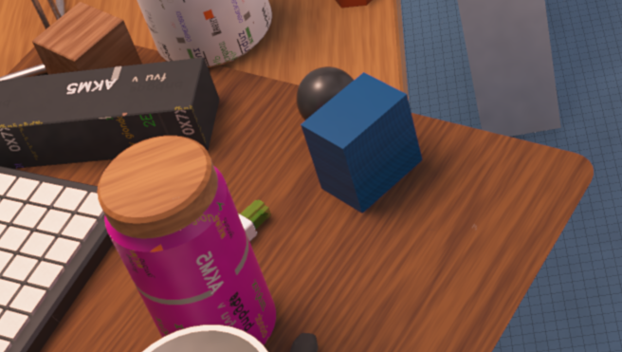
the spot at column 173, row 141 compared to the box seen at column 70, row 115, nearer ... The spot at column 173, row 141
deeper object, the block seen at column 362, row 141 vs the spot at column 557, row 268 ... The spot at column 557, row 268
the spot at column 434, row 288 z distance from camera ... 27.2 inches
